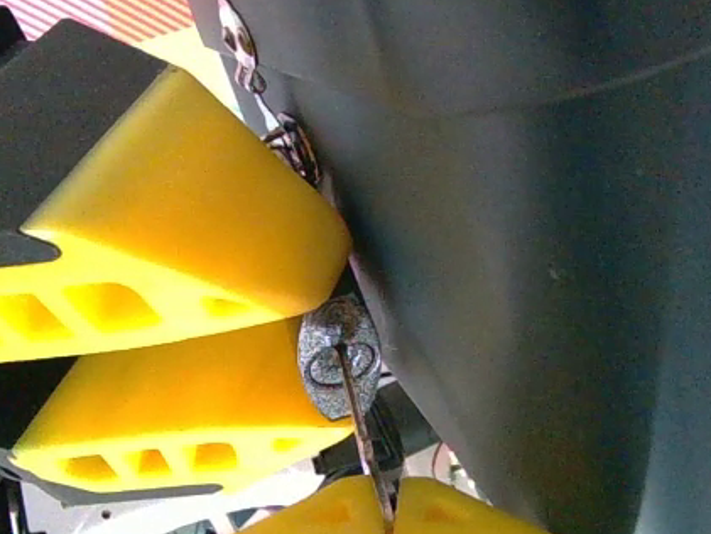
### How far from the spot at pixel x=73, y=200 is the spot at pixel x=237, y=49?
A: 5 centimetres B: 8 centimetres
A

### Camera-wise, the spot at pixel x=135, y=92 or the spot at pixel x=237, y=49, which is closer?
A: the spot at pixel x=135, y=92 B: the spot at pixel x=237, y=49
A

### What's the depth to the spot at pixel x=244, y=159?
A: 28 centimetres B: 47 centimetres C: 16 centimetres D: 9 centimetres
D

